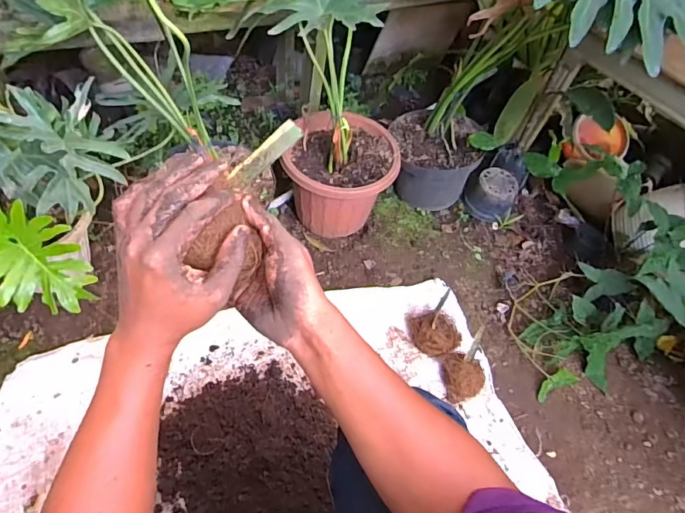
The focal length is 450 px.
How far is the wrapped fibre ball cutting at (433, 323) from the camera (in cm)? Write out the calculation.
Edge pixels: (447, 288), (460, 345)
Actual span ~ 12.8 cm
Span in the image = sqrt((460 - 447)**2 + (345 - 288)**2) = 58 px
Distance = focal length * actual span / span in the image = 450 * 12.8 / 58 = 99.3 cm
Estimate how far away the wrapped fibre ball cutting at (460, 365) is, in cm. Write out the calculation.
Edge pixels: (483, 325), (452, 403)
Actual span ~ 17.5 cm
Span in the image = sqrt((483 - 452)**2 + (403 - 325)**2) = 84 px
Distance = focal length * actual span / span in the image = 450 * 17.5 / 84 = 93.8 cm
